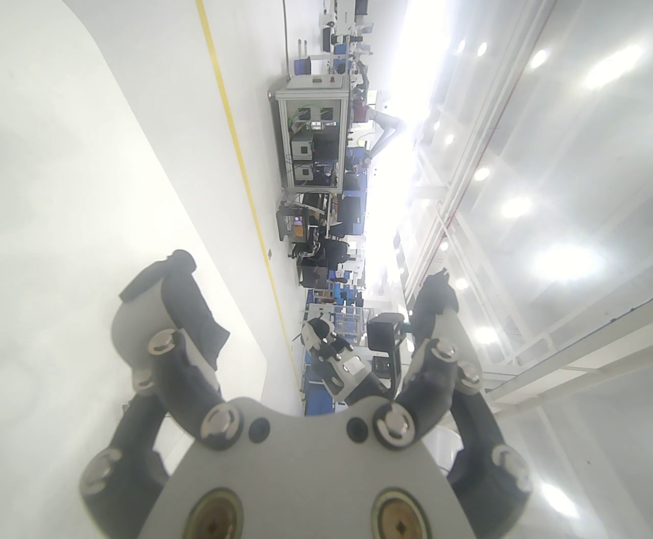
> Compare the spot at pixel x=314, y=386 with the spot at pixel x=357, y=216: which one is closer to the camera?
The spot at pixel x=357, y=216.
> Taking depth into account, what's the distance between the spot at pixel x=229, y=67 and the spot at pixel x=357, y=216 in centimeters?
249 cm.
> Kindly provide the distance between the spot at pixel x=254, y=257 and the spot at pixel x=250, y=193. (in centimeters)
65 cm.
